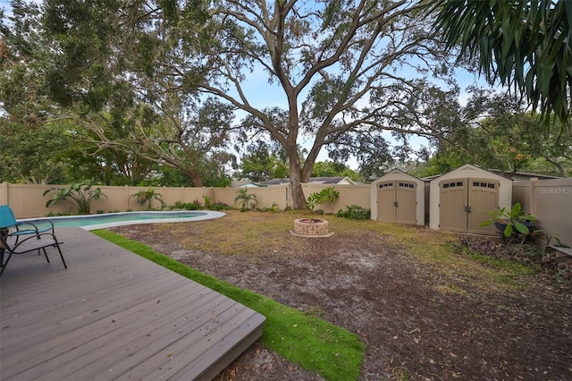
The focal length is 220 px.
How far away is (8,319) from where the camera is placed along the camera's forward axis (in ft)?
6.57

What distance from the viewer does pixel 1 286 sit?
2.63 m

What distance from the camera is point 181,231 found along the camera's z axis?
6875mm

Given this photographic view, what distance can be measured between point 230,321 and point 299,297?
116cm

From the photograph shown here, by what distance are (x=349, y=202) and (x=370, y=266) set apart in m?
6.14

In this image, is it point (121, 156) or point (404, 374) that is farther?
point (121, 156)

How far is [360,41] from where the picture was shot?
10172 mm

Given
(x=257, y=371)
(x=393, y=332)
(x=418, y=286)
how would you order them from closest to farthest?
(x=257, y=371)
(x=393, y=332)
(x=418, y=286)

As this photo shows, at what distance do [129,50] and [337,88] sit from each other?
6.82 meters

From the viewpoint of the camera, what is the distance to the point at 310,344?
79.5 inches

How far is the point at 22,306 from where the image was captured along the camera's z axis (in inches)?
87.9

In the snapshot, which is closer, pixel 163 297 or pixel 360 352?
pixel 360 352

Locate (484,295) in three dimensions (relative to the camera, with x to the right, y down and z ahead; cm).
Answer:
(268, 142, 301)

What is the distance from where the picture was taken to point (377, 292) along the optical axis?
308 cm

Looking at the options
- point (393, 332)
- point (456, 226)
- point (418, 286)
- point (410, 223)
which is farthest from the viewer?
point (410, 223)

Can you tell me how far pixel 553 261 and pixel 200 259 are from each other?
250 inches

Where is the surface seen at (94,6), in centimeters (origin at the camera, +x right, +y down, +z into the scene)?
(-336, -322, 391)

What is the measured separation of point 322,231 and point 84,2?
6.80 m

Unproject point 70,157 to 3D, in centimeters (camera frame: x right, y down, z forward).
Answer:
(-1499, -226, 1547)

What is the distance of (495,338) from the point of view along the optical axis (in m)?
2.19

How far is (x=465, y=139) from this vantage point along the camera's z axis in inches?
345

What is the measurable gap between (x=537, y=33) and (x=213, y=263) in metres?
5.13
